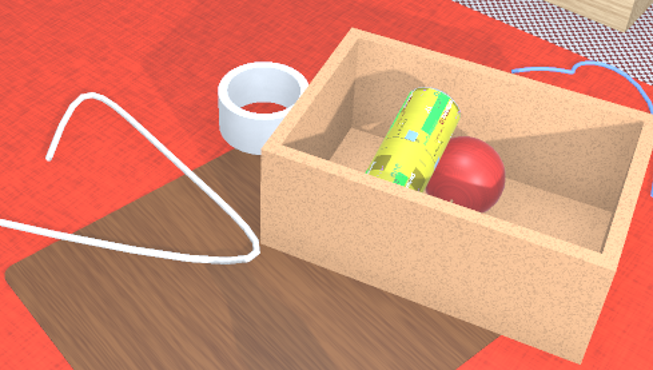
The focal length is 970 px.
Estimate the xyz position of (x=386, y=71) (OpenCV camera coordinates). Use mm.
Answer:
(59, -112, 958)

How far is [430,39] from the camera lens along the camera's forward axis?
45.44 inches

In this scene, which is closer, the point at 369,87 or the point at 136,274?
the point at 136,274

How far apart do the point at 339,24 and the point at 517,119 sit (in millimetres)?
317

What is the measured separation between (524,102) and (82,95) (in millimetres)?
468

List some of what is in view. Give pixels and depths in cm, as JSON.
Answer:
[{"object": "can", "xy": [417, 139], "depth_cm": 86.1}]

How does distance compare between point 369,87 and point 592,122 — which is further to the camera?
point 369,87

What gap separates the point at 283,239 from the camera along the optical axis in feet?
2.922

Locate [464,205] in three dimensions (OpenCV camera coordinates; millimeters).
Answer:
(126, 18, 902)

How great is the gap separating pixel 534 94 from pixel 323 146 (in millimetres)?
206

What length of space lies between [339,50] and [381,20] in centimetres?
26.3

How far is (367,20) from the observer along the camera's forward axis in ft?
3.859

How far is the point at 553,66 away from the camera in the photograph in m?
1.127

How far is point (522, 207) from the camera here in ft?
3.134

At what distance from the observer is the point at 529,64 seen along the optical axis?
3.698ft

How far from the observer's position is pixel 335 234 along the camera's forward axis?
2.805 feet

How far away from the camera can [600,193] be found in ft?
3.107
